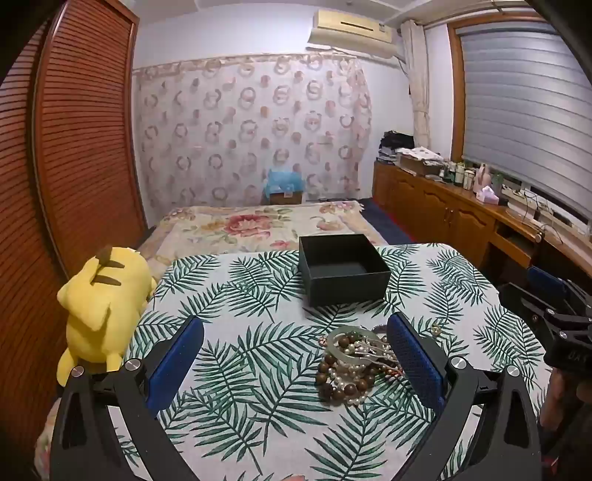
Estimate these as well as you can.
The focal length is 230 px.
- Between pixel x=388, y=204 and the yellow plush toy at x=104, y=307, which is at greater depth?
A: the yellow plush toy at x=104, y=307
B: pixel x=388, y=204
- B: pixel x=388, y=204
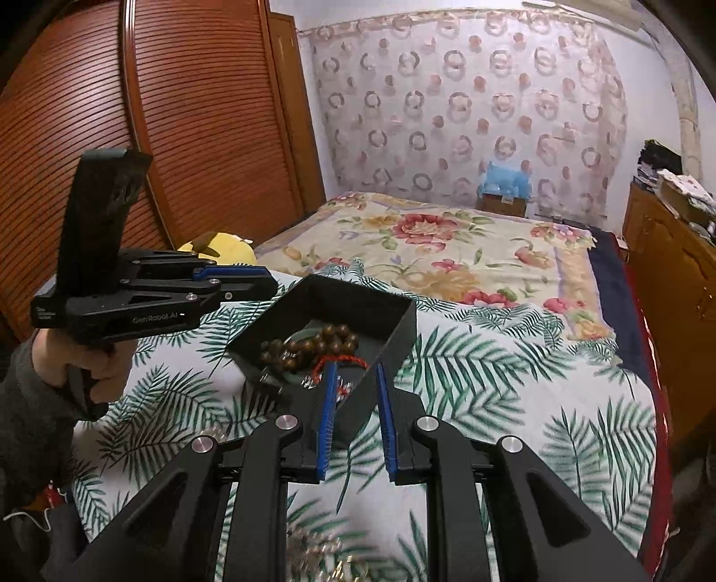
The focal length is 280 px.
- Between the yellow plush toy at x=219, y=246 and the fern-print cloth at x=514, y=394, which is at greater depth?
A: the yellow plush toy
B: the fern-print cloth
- A: the yellow plush toy
